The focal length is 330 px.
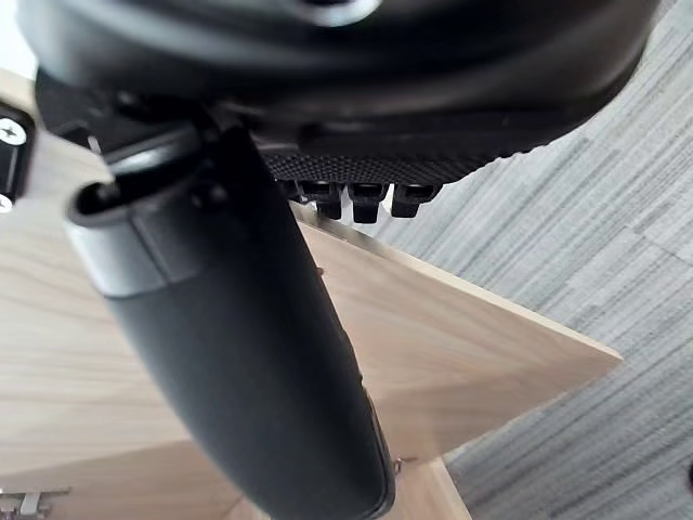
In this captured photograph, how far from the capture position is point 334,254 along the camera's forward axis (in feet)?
0.50

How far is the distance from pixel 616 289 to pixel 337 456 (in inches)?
28.82

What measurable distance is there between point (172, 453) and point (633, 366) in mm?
711

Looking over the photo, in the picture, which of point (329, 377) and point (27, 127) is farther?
point (27, 127)

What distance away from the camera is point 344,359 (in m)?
0.07

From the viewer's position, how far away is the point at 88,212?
4.9cm

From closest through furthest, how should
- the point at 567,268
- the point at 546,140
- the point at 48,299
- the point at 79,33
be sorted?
the point at 79,33, the point at 546,140, the point at 48,299, the point at 567,268

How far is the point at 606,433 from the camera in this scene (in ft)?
1.88

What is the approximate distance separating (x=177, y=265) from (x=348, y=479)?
0.187 feet

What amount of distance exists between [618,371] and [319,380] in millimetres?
727

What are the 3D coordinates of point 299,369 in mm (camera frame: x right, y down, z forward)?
(-10, 20, 59)

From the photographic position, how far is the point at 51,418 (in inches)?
9.42

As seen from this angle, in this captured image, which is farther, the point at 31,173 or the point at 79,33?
the point at 31,173

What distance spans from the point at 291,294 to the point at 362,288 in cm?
12.3

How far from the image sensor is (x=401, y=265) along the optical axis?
0.588ft

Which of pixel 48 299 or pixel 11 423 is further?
pixel 11 423

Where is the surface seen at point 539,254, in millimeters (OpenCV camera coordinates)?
(418, -16, 730)

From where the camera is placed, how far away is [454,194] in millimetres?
961

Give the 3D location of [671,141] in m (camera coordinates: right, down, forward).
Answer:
(0.581, -0.216, 0.585)

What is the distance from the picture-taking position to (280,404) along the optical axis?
2.33 inches

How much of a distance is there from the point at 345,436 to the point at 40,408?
0.28m

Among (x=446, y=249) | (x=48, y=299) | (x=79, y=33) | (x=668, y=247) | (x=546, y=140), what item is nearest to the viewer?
(x=79, y=33)

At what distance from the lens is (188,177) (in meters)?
0.05
